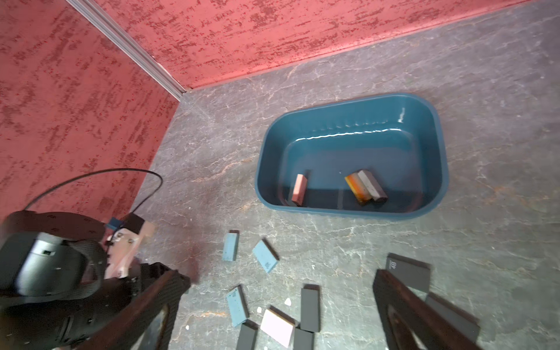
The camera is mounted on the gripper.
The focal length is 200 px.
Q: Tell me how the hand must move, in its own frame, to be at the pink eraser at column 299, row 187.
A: Using the gripper's own axes, the move from the fingertips to the pink eraser at column 299, row 187 is 3.5 centimetres right, 7.7 centimetres down and 21.3 centimetres forward.
